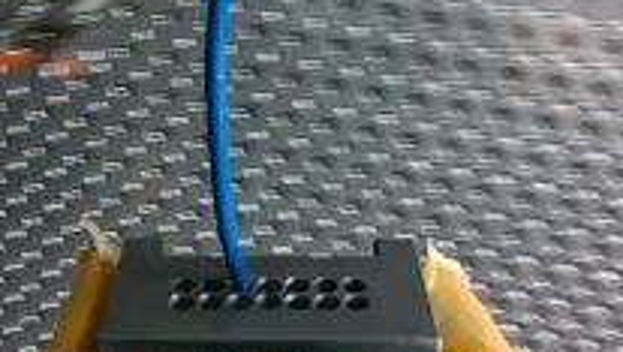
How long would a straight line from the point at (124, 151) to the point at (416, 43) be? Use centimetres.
Estimated: 15.3 cm.

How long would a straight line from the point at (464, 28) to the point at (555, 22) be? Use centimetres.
Estimated: 4.0 cm.

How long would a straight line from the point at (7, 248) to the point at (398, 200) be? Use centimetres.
Estimated: 20.8 cm.

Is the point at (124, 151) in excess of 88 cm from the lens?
No.

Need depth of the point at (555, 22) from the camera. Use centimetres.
41.4 cm from the camera.

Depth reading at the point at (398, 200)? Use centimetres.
I'd estimate 45.2 cm.

